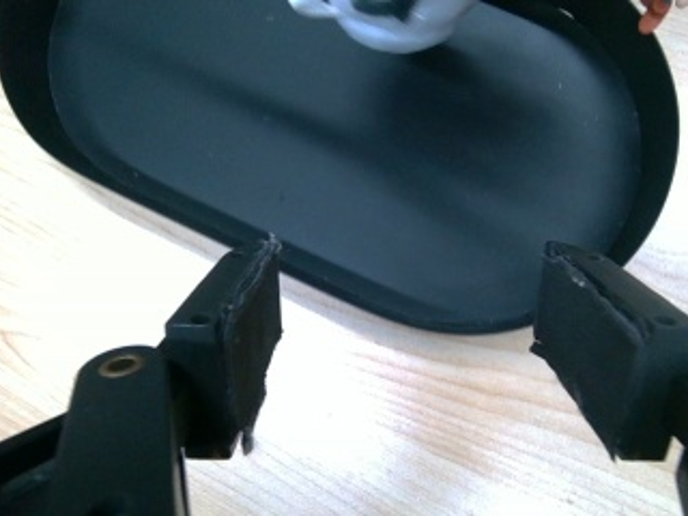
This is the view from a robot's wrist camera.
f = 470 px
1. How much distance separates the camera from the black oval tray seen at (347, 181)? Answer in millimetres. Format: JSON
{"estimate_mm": 210}
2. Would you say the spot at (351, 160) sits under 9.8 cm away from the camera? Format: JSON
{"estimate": false}
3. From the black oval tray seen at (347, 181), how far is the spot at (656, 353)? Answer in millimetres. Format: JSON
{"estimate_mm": 157}
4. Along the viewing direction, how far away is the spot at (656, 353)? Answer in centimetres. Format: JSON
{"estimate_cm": 6.8}
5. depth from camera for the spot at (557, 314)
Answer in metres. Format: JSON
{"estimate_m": 0.094}
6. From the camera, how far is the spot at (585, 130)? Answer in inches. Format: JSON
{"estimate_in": 7.5}
